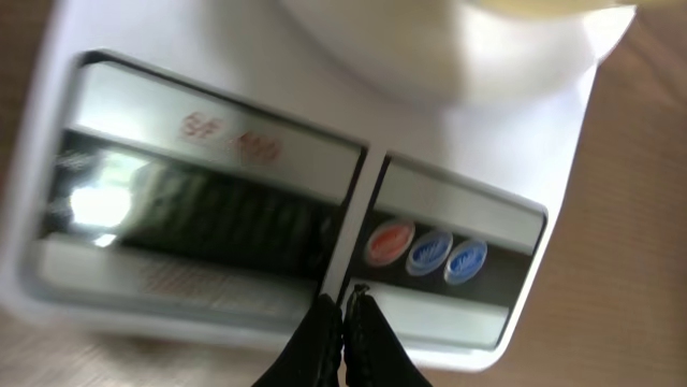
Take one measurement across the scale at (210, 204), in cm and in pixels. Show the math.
True span ≈ 15.2 cm
Opposite edges: (17, 149), (559, 209)
Apparent span = √((559 - 17)² + (209 - 149)²) = 545 px
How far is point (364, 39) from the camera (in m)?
0.081
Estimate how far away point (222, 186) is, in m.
0.083
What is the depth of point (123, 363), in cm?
9.5
